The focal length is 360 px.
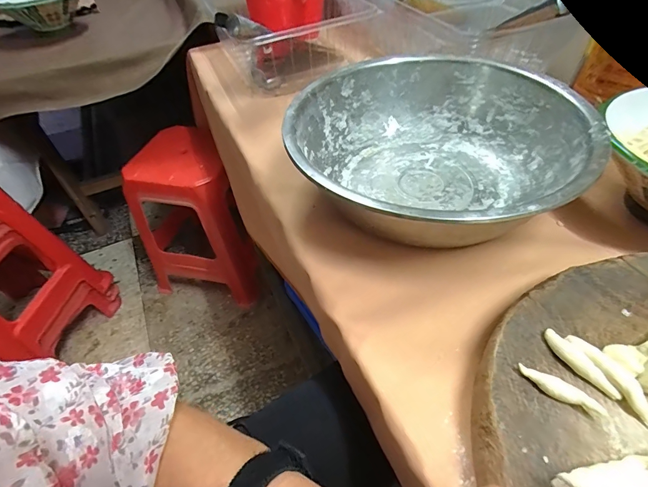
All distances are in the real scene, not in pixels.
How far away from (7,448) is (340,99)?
1.652 feet

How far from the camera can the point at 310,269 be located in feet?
1.35

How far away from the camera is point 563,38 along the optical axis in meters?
0.63

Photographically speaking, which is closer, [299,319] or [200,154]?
[200,154]

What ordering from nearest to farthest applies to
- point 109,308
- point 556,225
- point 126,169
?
point 556,225, point 126,169, point 109,308

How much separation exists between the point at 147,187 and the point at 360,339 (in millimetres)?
824

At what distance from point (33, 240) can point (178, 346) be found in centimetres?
48.8

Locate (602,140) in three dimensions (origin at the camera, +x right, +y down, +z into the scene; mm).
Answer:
(281, -104, 364)

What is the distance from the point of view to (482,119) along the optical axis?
531 mm

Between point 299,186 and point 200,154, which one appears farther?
point 200,154

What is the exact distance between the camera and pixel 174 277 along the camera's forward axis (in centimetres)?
128.3

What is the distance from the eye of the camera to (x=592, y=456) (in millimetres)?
235

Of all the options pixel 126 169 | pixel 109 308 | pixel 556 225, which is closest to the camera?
pixel 556 225

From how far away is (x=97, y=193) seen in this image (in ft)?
4.57

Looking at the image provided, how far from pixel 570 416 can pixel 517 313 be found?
3.33 inches

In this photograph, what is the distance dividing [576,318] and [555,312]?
16 mm

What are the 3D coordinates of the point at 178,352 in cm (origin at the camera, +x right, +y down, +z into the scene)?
(-45.5, 33.9, 112.1)

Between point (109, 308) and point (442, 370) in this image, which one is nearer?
point (442, 370)

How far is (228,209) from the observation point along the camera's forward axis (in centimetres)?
107.2

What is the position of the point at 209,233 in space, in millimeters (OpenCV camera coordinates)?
(-341, -29, 1069)

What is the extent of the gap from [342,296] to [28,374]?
0.26 m

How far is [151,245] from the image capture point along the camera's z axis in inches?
43.92

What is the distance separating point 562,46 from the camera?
2.112 feet
